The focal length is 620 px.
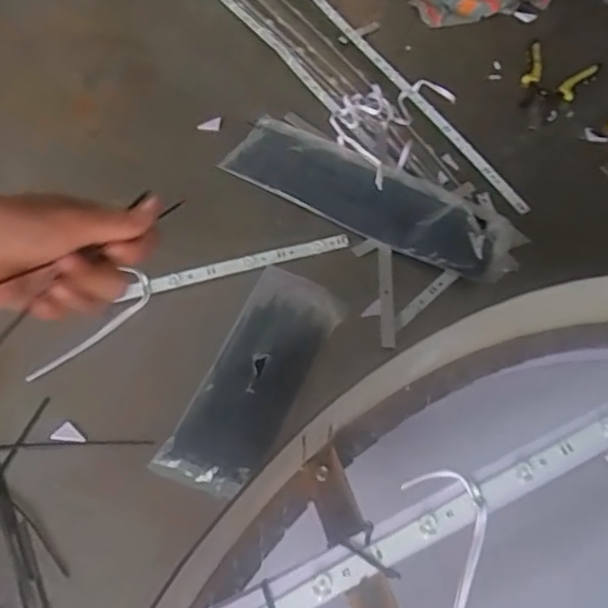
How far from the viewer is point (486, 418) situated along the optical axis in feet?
1.886

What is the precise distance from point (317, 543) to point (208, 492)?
12.2cm

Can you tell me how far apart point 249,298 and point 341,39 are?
451 mm

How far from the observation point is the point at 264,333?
606mm

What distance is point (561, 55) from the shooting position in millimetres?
892

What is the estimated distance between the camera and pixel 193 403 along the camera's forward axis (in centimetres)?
56.1

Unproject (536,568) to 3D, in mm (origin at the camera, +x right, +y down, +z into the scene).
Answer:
(183, 206, 493)

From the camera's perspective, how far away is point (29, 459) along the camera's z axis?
1.790 feet

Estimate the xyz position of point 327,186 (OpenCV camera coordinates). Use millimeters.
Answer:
(28, -135, 694)

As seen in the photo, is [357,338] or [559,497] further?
[357,338]

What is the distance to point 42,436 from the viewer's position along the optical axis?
555 mm

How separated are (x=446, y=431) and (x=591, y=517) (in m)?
0.133

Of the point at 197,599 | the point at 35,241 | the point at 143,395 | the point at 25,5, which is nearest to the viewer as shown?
the point at 35,241

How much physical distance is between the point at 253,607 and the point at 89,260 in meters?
0.242

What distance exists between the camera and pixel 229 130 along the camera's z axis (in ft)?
2.514

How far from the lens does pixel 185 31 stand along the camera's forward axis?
2.936 ft

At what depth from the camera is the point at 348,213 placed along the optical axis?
0.673 metres

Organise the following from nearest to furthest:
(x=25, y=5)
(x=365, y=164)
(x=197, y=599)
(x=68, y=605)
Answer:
(x=197, y=599) → (x=68, y=605) → (x=365, y=164) → (x=25, y=5)

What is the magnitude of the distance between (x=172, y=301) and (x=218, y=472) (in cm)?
18.0

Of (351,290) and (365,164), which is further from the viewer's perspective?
(365,164)

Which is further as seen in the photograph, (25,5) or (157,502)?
(25,5)

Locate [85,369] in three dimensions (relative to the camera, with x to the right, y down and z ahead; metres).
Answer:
(-0.198, 0.058, 0.583)

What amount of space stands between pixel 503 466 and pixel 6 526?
38.8 centimetres
